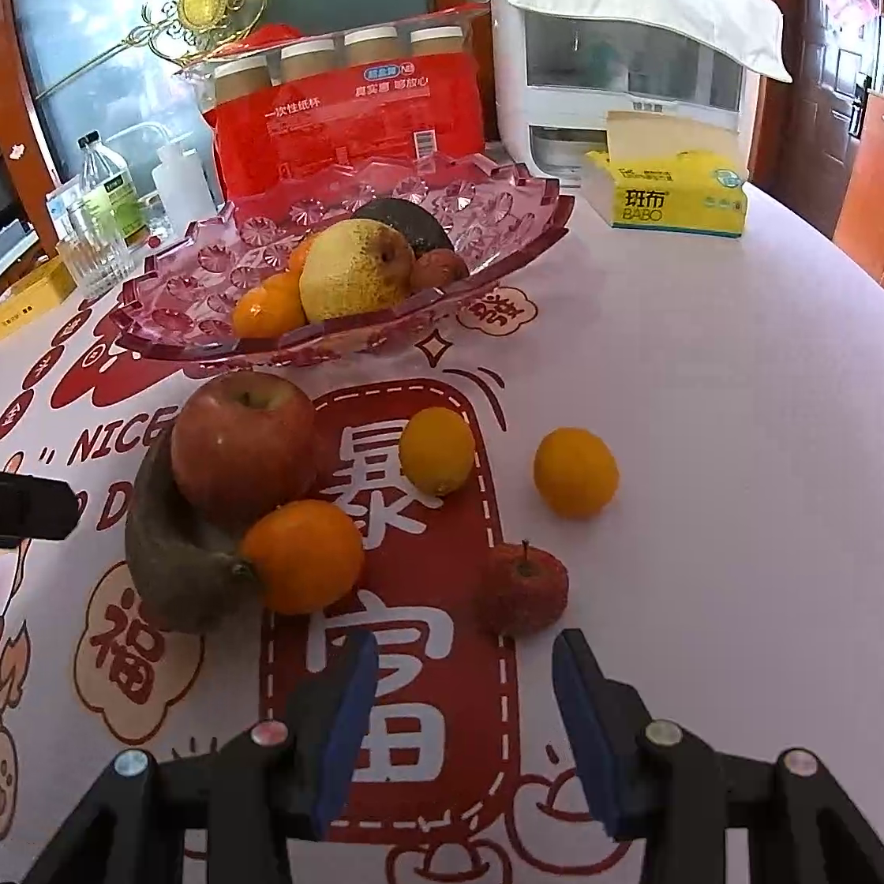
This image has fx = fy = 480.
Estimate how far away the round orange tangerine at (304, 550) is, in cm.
16.1
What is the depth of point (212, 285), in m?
0.275
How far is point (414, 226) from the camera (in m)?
0.256
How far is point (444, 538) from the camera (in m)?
0.191
